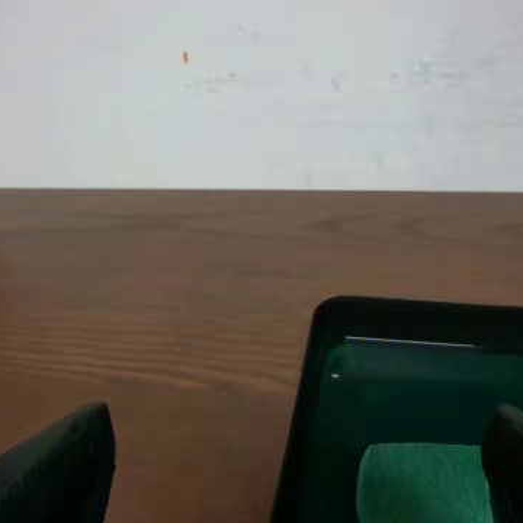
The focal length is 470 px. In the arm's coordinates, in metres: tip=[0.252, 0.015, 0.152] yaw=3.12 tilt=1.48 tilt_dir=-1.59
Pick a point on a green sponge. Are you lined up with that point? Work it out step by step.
Green sponge: pixel (420, 478)
Spot straight below the gripper: below the picture
Offset right in the picture ~ 0.055 m
Offset up in the picture ~ 0.076 m
Picture right, in the arm's axes = (cos(yaw), sin(yaw)) = (cos(3.12), sin(3.12)) = (-1.000, 0.022)
Picture up, in the arm's axes = (-sin(yaw), cos(yaw)) = (-0.022, -1.000)
Move = offset right * picture right + offset up * picture up = 0.055 * (-1.000, 0.022) + 0.076 * (-0.022, -1.000) = (-0.057, -0.075) m
Target = tip + move = (0.252, 0.015) + (-0.057, -0.075) = (0.195, -0.060) m
Distance to move = sqrt((-0.057)**2 + (-0.075)**2) = 0.094 m
Lined up (within 0.02 m)? 0.094 >= 0.02, so no
